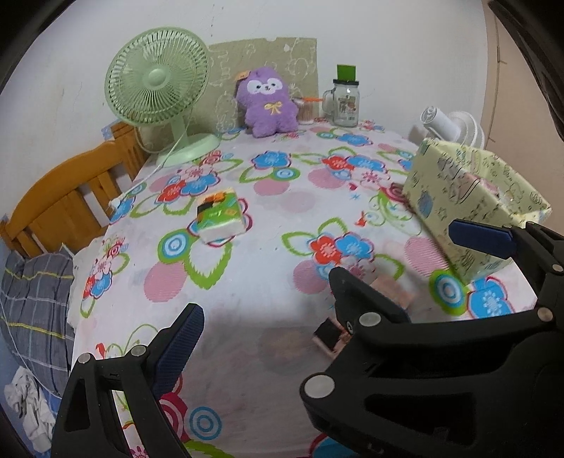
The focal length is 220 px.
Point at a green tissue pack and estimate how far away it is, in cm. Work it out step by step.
Location: (220, 215)
Opposite edges: (197, 227), (242, 210)
Apparent size = √((242 − 197)² + (227 − 210)²) = 48 px
Real size ≈ 5.4 cm
Depth = focal length × real size / apparent size = 220 × 5.4 / 48 = 24.8 cm
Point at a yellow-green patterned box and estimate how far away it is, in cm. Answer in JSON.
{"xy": [469, 200], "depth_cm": 14.8}
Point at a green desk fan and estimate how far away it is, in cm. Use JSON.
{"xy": [158, 94], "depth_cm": 27.3}
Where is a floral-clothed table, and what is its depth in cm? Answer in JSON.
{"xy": [264, 246], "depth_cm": 23.1}
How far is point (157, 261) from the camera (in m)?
0.23
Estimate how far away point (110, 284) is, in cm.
20.3
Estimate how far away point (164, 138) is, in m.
0.51
